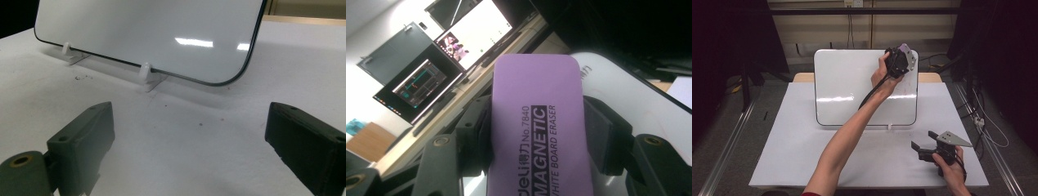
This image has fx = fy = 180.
Which lies at the greater depth: the spot at pixel (574,28) or the purple eraser at (538,126)? Answer in a sentence.
In this photo, of the spot at pixel (574,28) and the purple eraser at (538,126), the more distant one is the spot at pixel (574,28).
Range to the spot at pixel (476,34) in cm? A rough figure will do. Answer in a sentence.
From the lens, the spot at pixel (476,34) is about 148 cm away.
Judging from the image, how far is the spot at pixel (504,68) from the purple eraser at (538,126) in cm? A rough figure will do. Answer in a sentence.
From the spot at pixel (504,68) to the purple eraser at (538,126) it is 4 cm.
What's nearer the camera in this picture, the spot at pixel (504,68) or the spot at pixel (530,31)? Answer in a sentence.
Of the spot at pixel (530,31) and the spot at pixel (504,68), the one nearer the lens is the spot at pixel (504,68).
How much distance separates the camera from the spot at pixel (435,64) in cm? A rough figure will do. Answer in a sentence.
The distance between the camera and the spot at pixel (435,64) comes out to 147 cm.
depth from camera for the spot at pixel (569,126)
In cm, please. A rough figure will do. Answer in a sentence.
In camera coordinates, the spot at pixel (569,126) has a depth of 9 cm.
